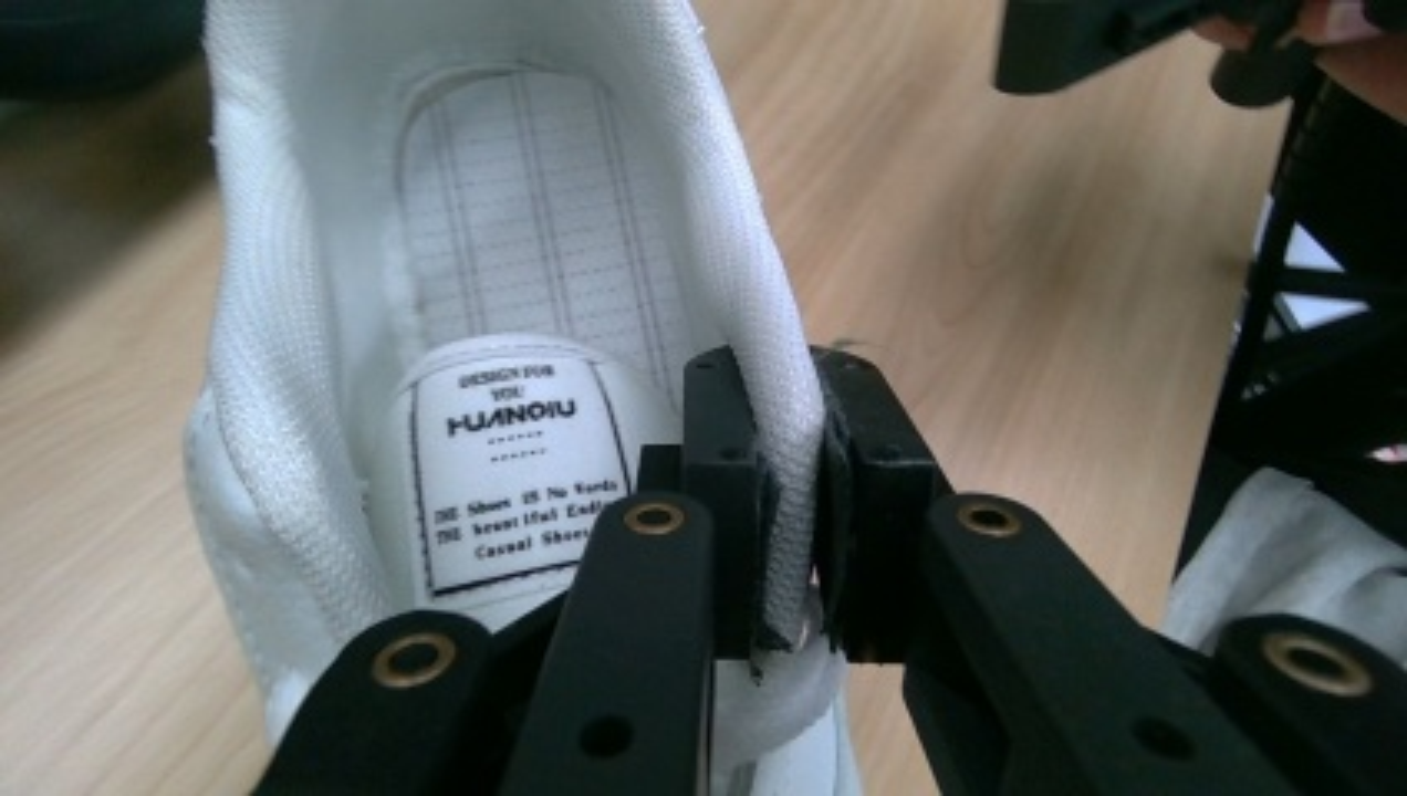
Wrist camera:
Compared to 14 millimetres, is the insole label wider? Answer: Yep
